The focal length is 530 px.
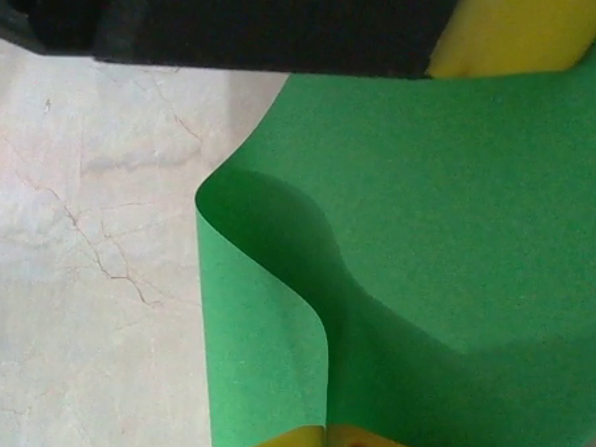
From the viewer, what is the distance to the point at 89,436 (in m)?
0.17

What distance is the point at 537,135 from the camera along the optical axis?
8.4 cm

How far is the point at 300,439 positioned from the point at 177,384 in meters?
0.07

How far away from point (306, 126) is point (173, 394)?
8.2cm

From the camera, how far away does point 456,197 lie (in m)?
0.09

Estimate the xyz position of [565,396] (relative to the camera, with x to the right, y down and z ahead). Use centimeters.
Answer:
(4.0, 2.6, 7.6)

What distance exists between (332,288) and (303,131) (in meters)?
0.04

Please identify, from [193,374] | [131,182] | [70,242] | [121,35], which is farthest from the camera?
[70,242]

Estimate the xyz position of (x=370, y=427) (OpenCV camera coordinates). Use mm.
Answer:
(13, 38, 95)

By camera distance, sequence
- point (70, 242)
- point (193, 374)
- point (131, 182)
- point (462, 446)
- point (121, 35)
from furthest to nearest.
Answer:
1. point (70, 242)
2. point (131, 182)
3. point (193, 374)
4. point (462, 446)
5. point (121, 35)

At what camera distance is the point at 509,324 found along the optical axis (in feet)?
0.27

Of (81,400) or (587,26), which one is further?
(81,400)

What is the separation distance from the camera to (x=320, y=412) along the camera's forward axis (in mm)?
99

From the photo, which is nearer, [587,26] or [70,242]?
[587,26]

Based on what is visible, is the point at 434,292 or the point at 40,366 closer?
the point at 434,292

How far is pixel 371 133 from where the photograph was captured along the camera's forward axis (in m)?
0.10

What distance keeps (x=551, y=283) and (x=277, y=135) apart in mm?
69

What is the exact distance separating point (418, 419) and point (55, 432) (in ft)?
0.49

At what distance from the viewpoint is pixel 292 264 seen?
112mm

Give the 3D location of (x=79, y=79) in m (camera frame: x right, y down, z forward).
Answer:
(-0.079, -0.052, 0.197)

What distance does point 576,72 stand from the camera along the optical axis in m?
0.08

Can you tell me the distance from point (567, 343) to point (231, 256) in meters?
0.07

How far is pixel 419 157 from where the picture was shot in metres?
0.10
